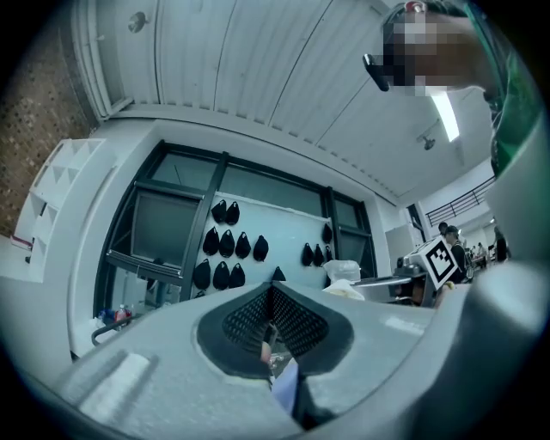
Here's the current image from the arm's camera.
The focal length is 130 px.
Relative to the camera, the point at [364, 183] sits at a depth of 6.9 feet.
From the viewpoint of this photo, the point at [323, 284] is 4.8 feet away.
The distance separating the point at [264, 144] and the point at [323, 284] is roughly 6.3 feet.
